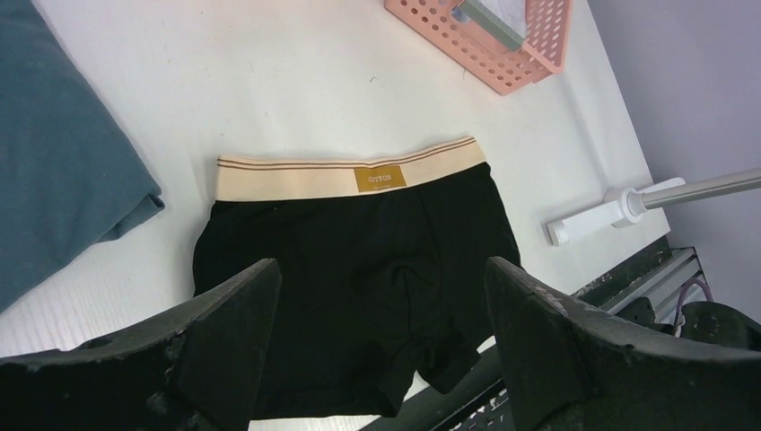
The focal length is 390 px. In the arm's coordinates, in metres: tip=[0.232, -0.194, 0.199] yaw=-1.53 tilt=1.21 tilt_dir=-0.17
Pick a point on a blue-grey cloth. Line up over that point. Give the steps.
Blue-grey cloth: at (80, 190)
Where the gripper would land: (272, 297)
Error right in the image ≈ -0.129 m
Error up in the image ≈ 0.059 m
Image right, in the arm's axes = (cos(yaw), sin(yaw)) = (cos(-1.53), sin(-1.53)) = (0.041, -0.999)
Image up, in the arm's axes = (-sin(yaw), cos(yaw)) = (0.999, 0.041)
Move = error right · image right + error up · image up = -0.129 · (0.041, -0.999) + 0.059 · (0.999, 0.041) = (0.054, 0.131) m
Goal = tip + move = (0.232, -0.194) + (0.054, 0.131) = (0.286, -0.063) m
Distance to move = √(0.054² + 0.131²) = 0.142 m
Lined up before moving (within 0.02 m)? 0.142 ≥ 0.02, so no
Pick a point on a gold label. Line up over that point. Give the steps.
Gold label: at (376, 179)
Where the gripper would land: (272, 297)
Error right in the image ≈ 0.091 m
Error up in the image ≈ 0.114 m
Image right, in the arm's axes = (cos(yaw), sin(yaw)) = (cos(-1.53), sin(-1.53)) = (0.041, -0.999)
Image up, in the arm's axes = (-sin(yaw), cos(yaw)) = (0.999, 0.041)
Move = error right · image right + error up · image up = 0.091 · (0.041, -0.999) + 0.114 · (0.999, 0.041) = (0.118, -0.086) m
Goal = tip + move = (0.232, -0.194) + (0.118, -0.086) = (0.350, -0.280) m
Distance to move = √(0.118² + (-0.086)²) = 0.146 m
Lined up before moving (within 0.02 m)? 0.146 ≥ 0.02, so no
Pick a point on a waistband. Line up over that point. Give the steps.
Waistband: at (255, 180)
Where the gripper would land: (272, 297)
Error right in the image ≈ -0.021 m
Error up in the image ≈ 0.094 m
Image right, in the arm's axes = (cos(yaw), sin(yaw)) = (cos(-1.53), sin(-1.53)) = (0.041, -0.999)
Image up, in the arm's axes = (-sin(yaw), cos(yaw)) = (0.999, 0.041)
Move = error right · image right + error up · image up = -0.021 · (0.041, -0.999) + 0.094 · (0.999, 0.041) = (0.093, 0.025) m
Goal = tip + move = (0.232, -0.194) + (0.093, 0.025) = (0.325, -0.169) m
Distance to move = √(0.093² + 0.025²) = 0.096 m
Lined up before moving (within 0.02 m)? 0.096 ≥ 0.02, so no
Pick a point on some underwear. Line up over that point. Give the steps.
Underwear: at (381, 231)
Where the gripper would land: (272, 297)
Error right in the image ≈ 0.097 m
Error up in the image ≈ 0.063 m
Image right, in the arm's axes = (cos(yaw), sin(yaw)) = (cos(-1.53), sin(-1.53)) = (0.041, -0.999)
Image up, in the arm's axes = (-sin(yaw), cos(yaw)) = (0.999, 0.041)
Move = error right · image right + error up · image up = 0.097 · (0.041, -0.999) + 0.063 · (0.999, 0.041) = (0.067, -0.094) m
Goal = tip + move = (0.232, -0.194) + (0.067, -0.094) = (0.299, -0.288) m
Distance to move = √(0.067² + (-0.094)²) = 0.115 m
Lined up before moving (within 0.02 m)? 0.115 ≥ 0.02, so no
